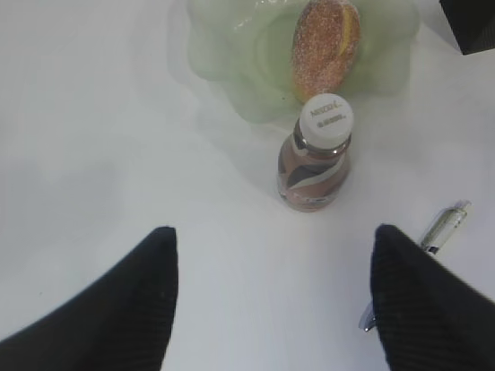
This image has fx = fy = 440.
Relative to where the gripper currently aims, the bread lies 4.9 cm right and 2.0 cm up.
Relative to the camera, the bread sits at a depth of 39.7 cm.
